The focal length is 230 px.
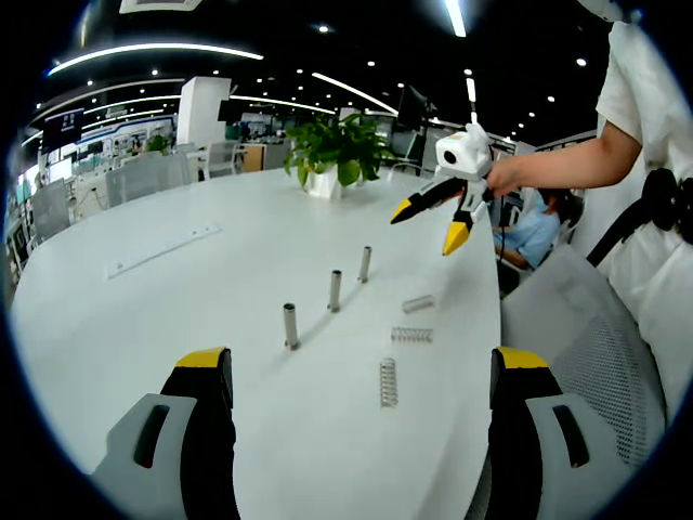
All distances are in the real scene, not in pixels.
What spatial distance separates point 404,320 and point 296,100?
7021 mm

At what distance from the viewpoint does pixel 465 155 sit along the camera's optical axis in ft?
0.92

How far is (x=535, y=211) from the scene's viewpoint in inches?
35.25

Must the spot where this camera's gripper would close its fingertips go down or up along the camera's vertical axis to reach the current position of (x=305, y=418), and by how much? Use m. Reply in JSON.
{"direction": "down", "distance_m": 0.085}

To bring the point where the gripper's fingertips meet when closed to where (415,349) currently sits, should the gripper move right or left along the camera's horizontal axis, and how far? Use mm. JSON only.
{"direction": "right", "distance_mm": 65}

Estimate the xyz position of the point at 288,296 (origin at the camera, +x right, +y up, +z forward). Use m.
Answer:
(-0.095, -0.057, 0.303)

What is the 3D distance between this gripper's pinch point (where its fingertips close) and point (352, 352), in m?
0.13

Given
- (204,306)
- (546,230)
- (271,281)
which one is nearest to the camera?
(204,306)

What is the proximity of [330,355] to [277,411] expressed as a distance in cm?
8.6

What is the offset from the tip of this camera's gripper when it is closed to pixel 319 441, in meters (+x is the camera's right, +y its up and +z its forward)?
(-0.035, -0.096, 0.026)

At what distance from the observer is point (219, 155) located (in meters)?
2.45

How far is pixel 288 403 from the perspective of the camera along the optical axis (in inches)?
6.68

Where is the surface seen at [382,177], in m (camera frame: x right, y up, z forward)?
(0.160, 0.488, 1.387)

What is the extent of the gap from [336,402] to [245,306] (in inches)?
6.70

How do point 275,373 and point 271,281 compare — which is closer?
point 275,373

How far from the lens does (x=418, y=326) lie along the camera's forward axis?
28.5 centimetres

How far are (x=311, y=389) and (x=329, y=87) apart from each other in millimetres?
6533

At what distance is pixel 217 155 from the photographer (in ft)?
7.91

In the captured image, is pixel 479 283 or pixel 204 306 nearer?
pixel 204 306

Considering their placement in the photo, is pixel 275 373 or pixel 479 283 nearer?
pixel 275 373

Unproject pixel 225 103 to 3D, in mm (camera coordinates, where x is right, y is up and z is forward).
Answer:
(-2188, 2511, 2736)

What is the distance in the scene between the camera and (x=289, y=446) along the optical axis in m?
0.13

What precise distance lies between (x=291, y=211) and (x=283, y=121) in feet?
21.10

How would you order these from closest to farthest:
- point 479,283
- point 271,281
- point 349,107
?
point 271,281 < point 479,283 < point 349,107

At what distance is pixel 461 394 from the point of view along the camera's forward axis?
0.19 m

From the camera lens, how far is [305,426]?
152 millimetres

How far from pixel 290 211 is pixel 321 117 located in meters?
0.39
